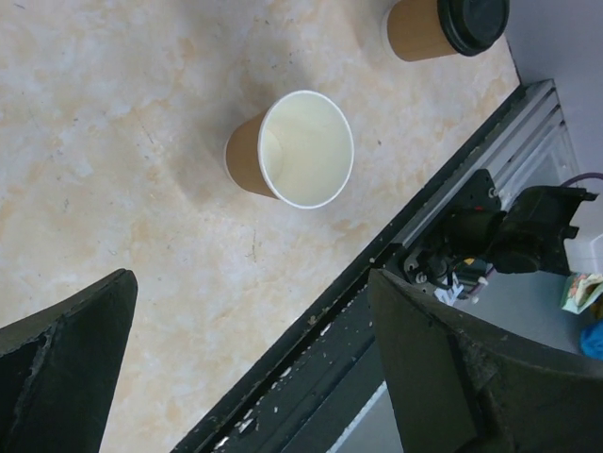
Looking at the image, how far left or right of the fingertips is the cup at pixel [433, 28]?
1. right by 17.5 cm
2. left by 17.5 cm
1
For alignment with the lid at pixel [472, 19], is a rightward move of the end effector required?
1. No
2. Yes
2
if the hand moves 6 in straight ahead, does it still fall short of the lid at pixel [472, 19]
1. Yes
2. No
1
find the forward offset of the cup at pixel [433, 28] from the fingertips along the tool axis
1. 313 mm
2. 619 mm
1
